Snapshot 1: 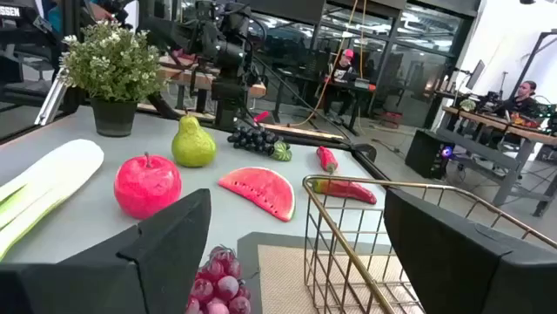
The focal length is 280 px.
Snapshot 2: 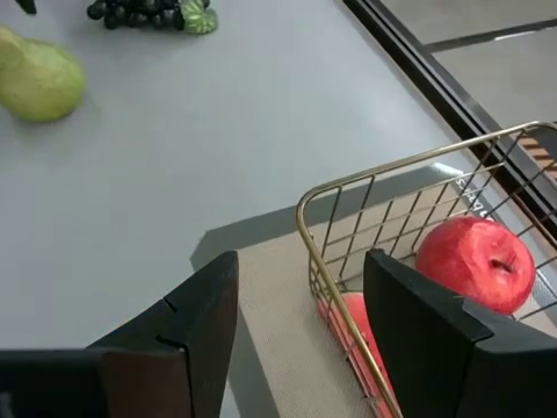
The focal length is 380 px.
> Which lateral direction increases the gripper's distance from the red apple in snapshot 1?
Right
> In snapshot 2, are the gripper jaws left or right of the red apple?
Left
